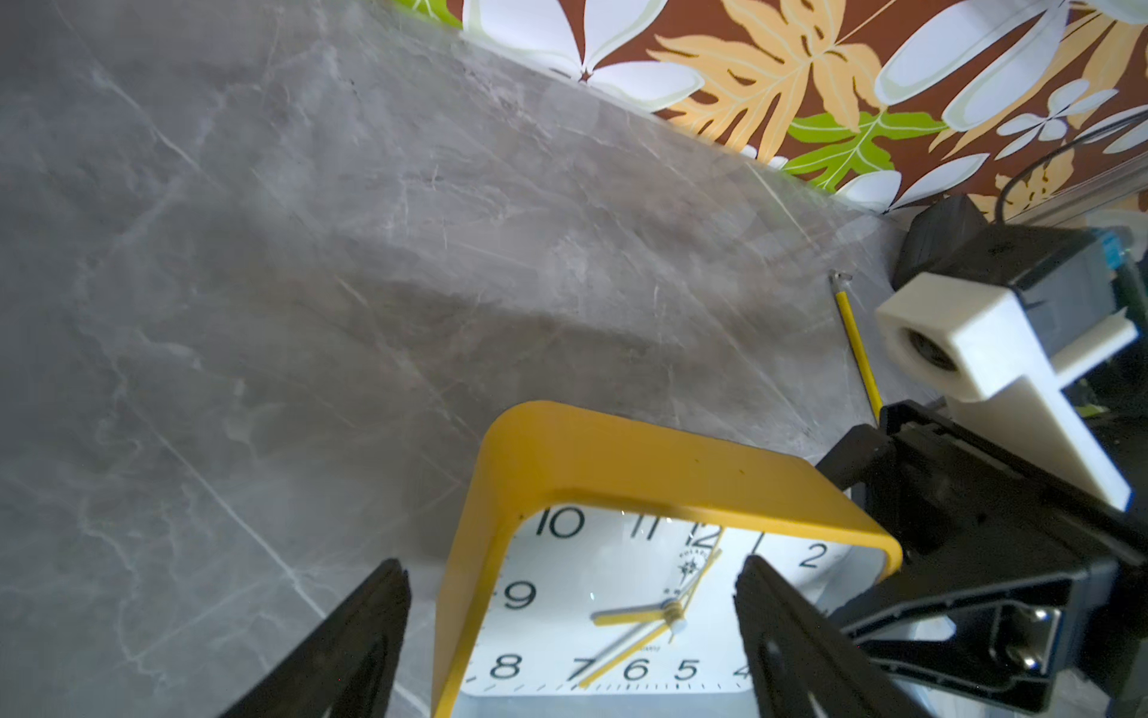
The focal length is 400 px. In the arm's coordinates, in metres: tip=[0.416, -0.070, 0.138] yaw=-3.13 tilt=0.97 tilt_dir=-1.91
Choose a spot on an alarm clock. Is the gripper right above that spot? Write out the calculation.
Alarm clock: pixel (616, 522)
Where the gripper would land: (543, 579)
Gap right in the image: about 0.014 m
Gap up in the image: about 0.013 m
Image right, in the arm's axes = (cos(yaw), sin(yaw)) = (cos(-3.13), sin(-3.13)) = (-1.000, -0.012)
Image up, in the arm's axes = (-sin(yaw), cos(yaw)) = (0.012, -1.000)
Move = gap right * image right + gap up * image up = 0.014 * (-1.000, -0.012) + 0.013 * (0.012, -1.000) = (-0.014, -0.013) m
New position = tip + move = (0.416, -0.070) + (-0.014, -0.013) = (0.402, -0.083) m
Distance to move = sqrt((-0.014)^2 + (-0.013)^2) = 0.019 m
Lined up (within 0.02 m)? 0.019 < 0.02, so yes
